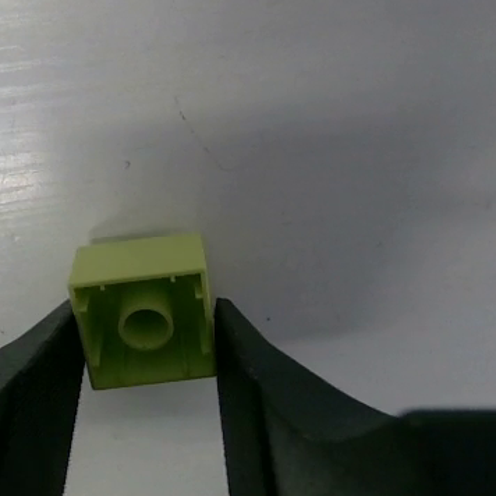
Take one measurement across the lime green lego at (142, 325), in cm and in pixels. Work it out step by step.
True span ~ 3.5 cm
Edge pixels: (132, 239), (150, 382)
Apparent span = sqrt((150 - 132)**2 + (382 - 239)**2) = 144 px
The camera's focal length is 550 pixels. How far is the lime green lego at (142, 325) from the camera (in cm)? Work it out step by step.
Depth = focal length * true span / apparent span = 550 * 3.5 / 144 = 13.4 cm
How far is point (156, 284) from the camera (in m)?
0.128
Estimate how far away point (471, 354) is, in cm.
15.9
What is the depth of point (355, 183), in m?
0.135
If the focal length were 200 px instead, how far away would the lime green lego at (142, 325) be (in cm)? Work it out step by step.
Depth = focal length * true span / apparent span = 200 * 3.5 / 144 = 4.9 cm
